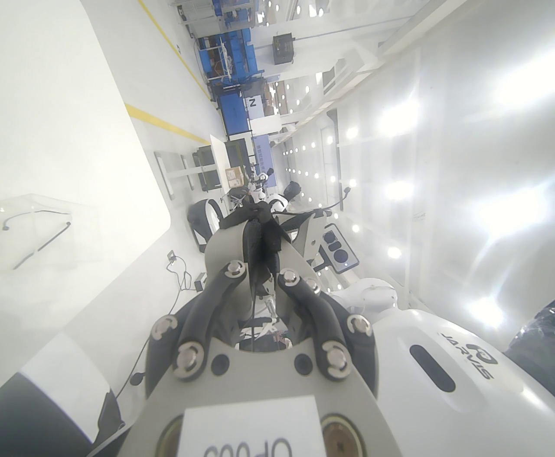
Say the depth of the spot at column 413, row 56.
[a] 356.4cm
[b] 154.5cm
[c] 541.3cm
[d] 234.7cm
[a]

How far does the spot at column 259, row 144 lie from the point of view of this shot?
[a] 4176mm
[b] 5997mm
[b]

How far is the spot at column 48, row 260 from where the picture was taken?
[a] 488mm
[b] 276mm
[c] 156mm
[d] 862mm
[b]

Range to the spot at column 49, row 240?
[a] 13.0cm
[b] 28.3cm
[b]

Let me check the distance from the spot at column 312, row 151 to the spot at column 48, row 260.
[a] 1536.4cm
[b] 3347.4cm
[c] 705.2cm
[c]

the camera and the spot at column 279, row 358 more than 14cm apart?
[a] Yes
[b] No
[b]

